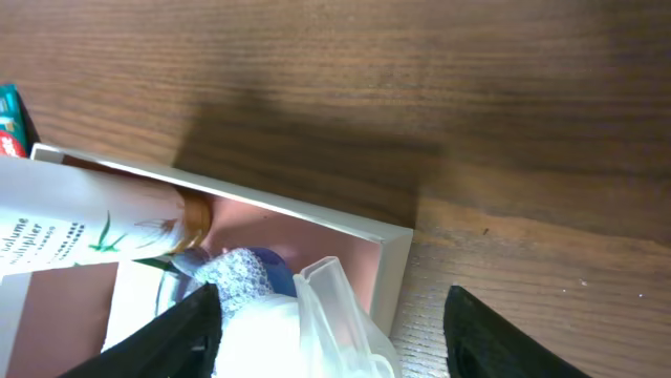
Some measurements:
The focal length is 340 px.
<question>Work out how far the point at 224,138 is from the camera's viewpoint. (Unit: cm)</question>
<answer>24.9 cm.</answer>
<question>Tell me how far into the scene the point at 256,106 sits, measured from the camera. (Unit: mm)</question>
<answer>243 mm.</answer>
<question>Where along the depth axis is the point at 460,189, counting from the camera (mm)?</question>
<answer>193 mm.</answer>
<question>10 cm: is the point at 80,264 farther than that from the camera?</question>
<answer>Yes.</answer>
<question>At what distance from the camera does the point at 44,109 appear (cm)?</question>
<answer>32.0 cm.</answer>
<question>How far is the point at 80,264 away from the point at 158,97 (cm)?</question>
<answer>15.3 cm.</answer>
